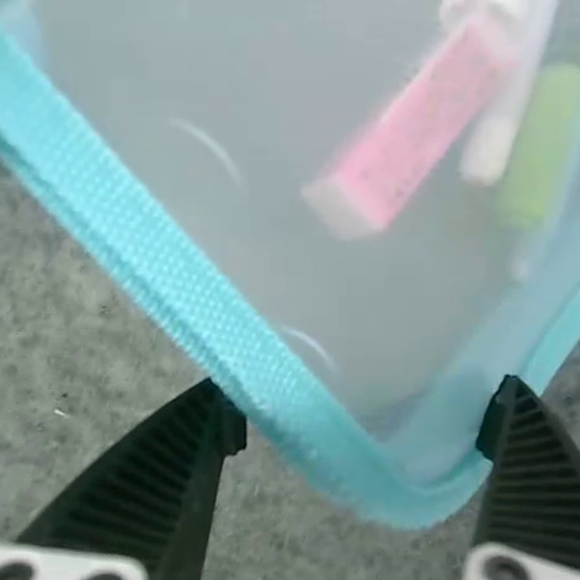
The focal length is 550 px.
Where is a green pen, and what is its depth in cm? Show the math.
Pixel: (539, 148)
Edges: (516, 226), (570, 65)
Apparent size = √((570 - 516)² + (226 - 65)²) = 170 px
Physical size ≈ 5.0 cm
Distance = focal length × physical size / apparent size = 550 × 5.0 / 170 = 16.2 cm
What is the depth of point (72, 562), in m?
0.072
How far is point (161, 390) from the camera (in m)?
0.159
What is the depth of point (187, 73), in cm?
14.7
